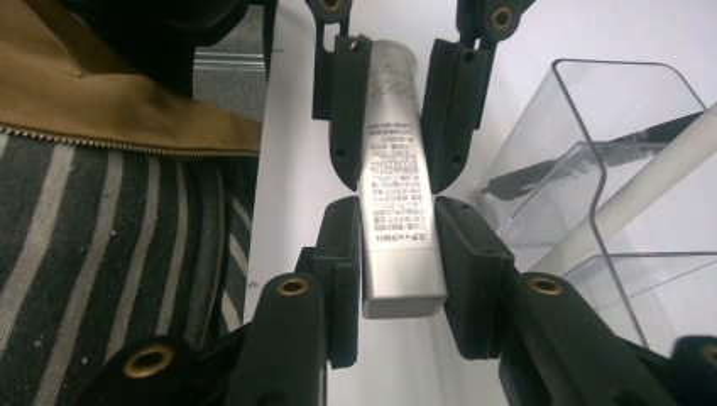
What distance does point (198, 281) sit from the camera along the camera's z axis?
0.724 feet

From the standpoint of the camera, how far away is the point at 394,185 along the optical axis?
0.312ft

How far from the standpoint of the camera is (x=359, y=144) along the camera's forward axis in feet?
0.332

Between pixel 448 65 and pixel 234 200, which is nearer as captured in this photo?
pixel 448 65

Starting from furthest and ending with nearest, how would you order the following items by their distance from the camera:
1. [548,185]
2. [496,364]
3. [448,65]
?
[496,364]
[548,185]
[448,65]

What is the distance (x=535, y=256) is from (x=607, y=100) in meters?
0.084

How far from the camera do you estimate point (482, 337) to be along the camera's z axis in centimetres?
7.7

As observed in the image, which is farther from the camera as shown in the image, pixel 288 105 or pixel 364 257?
pixel 288 105

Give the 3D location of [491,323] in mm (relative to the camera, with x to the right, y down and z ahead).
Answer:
(28, 25, 76)

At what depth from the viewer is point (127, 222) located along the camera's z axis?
0.191m

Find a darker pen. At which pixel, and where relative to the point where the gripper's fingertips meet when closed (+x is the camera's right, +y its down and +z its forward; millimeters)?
[584,156], offset (77, -26, 27)

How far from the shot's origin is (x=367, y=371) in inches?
7.05

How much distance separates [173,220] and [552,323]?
0.700 feet

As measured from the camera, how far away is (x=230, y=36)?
129.9cm

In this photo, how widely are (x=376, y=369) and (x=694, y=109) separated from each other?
18.4cm

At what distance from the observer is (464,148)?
106 mm

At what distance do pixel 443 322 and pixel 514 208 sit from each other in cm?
7.1

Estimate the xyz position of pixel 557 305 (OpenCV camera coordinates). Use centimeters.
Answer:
(3.4, 1.7, 6.2)
